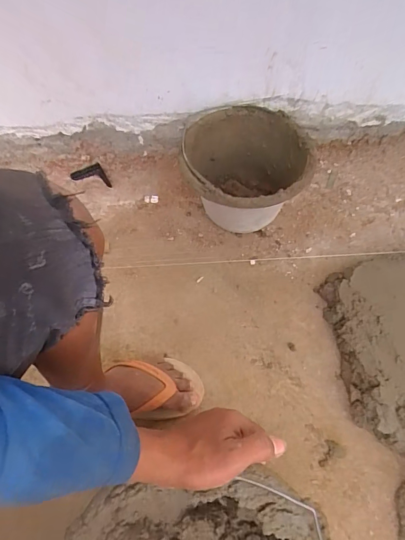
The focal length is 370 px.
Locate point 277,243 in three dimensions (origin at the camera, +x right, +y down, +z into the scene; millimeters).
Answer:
(163, -58, 810)

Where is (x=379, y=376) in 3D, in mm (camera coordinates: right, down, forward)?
(288, 174, 607)

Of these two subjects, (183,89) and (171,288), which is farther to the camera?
(183,89)

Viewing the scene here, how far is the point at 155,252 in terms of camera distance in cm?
78.7

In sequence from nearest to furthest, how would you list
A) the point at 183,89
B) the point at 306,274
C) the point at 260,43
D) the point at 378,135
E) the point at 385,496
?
1. the point at 385,496
2. the point at 260,43
3. the point at 306,274
4. the point at 183,89
5. the point at 378,135

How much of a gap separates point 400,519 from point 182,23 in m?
0.778

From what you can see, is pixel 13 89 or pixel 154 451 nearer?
pixel 154 451

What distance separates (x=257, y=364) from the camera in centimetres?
66.8

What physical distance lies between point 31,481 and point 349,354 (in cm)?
53.7

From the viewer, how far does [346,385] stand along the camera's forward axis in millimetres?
644

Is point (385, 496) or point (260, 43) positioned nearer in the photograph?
point (385, 496)

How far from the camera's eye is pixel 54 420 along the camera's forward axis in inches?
10.93

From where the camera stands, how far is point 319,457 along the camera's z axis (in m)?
0.588

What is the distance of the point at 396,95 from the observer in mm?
910

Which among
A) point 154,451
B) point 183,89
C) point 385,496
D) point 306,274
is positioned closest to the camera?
point 154,451

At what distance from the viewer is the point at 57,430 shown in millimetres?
276

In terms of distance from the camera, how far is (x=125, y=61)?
781 millimetres

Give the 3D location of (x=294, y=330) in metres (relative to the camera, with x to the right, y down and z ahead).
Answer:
(0.175, 0.115, 0.706)

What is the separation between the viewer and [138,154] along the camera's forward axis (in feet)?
3.227

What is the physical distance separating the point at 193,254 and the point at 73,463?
1.699ft

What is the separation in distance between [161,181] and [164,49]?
1.083ft

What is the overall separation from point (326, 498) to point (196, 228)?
0.554 m

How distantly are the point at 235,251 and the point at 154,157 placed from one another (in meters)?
0.376
